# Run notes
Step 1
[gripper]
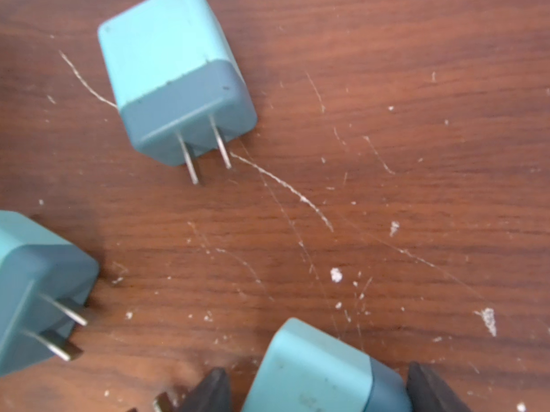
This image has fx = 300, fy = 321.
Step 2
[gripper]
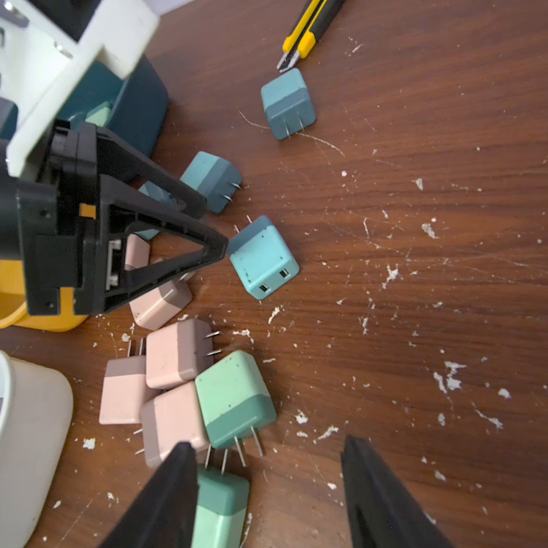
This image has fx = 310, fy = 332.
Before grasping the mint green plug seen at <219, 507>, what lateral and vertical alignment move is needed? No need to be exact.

24 millimeters left, 105 millimeters down.

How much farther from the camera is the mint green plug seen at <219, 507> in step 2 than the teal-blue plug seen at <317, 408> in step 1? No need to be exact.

103 millimeters.

